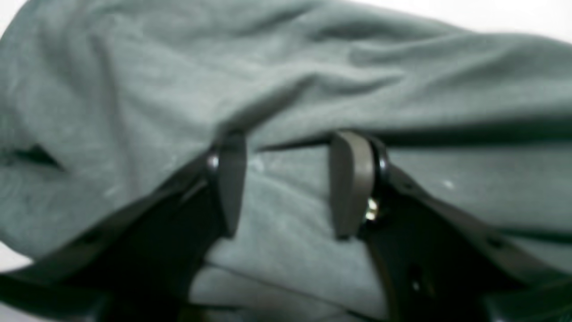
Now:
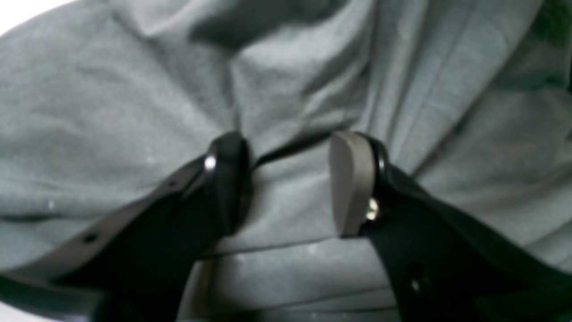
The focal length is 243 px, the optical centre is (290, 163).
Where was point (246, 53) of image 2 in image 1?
out of view
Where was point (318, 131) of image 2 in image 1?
moved
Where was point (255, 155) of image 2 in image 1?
moved
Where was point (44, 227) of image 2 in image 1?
out of view
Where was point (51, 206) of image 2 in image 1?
out of view
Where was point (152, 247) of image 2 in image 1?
on the gripper
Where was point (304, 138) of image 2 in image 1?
moved
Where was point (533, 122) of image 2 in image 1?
out of view
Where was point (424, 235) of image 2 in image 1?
on the gripper
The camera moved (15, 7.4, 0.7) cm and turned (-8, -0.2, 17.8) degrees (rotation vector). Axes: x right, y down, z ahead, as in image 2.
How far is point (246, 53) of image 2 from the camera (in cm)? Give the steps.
In image 1: out of view, so can't triangulate
Depth by eye: about 10.6 cm
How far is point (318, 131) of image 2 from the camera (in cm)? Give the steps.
In image 1: it moved, so can't triangulate
Depth by eye: about 10.8 cm
